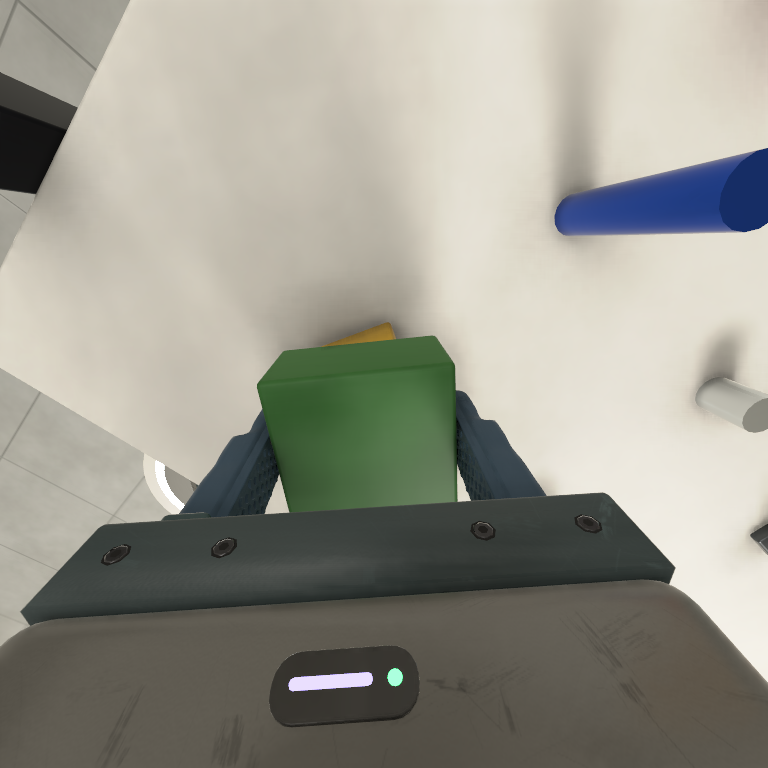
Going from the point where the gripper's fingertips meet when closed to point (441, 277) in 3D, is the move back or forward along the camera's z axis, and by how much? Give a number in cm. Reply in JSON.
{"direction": "forward", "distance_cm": 2.1}

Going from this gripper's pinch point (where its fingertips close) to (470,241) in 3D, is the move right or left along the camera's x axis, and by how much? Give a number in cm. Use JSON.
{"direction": "right", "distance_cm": 5.3}

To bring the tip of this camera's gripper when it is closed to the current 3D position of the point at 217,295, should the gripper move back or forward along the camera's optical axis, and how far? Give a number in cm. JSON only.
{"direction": "forward", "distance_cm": 2.1}

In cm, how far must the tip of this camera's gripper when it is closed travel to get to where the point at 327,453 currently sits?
3.7

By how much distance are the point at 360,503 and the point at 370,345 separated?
66mm

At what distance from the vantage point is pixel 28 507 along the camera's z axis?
4.112 ft

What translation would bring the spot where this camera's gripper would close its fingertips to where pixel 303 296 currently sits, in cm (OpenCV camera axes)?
(-3.5, -6.2, 2.2)

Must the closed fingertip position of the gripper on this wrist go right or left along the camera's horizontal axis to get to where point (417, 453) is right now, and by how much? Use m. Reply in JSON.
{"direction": "right", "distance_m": 0.021}

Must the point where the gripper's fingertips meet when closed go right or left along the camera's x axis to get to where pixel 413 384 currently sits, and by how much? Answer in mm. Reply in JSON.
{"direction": "right", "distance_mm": 18}

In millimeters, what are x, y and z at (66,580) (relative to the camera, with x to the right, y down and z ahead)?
(-57, 35, 62)

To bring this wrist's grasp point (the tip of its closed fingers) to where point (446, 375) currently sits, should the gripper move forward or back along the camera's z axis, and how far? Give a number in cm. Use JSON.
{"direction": "back", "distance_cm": 4.3}

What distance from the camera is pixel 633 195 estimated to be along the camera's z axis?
0.402ft

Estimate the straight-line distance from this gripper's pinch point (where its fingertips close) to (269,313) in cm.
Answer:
8.0

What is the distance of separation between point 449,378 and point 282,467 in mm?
71

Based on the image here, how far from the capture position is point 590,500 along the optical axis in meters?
0.073

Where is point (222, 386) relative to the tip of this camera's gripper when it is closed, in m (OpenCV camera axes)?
(-0.088, -0.013, 0.041)

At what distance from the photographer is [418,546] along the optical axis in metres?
0.065

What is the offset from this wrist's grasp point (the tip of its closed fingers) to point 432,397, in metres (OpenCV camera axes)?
(0.025, -0.010, -0.040)

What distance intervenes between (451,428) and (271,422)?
66 millimetres

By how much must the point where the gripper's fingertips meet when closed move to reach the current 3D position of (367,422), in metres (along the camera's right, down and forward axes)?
(0.002, 0.000, -0.037)
